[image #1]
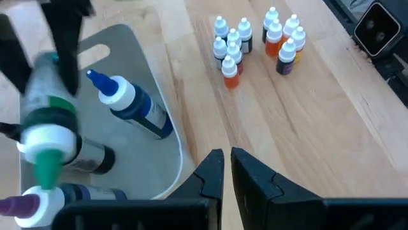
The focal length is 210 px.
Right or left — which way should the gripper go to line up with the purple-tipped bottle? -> Left.
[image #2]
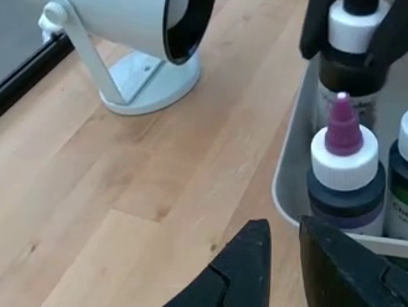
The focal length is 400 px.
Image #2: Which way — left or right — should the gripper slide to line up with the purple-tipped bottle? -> Right.
